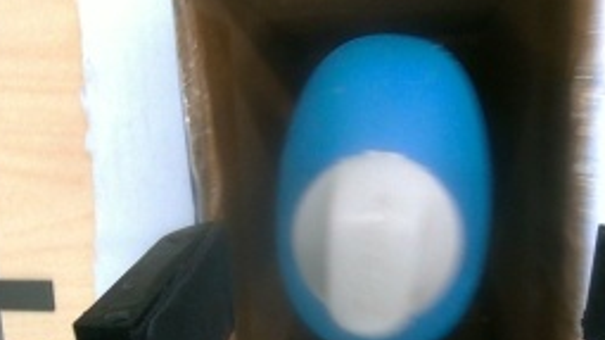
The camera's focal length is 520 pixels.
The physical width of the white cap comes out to 3.7 centimetres.
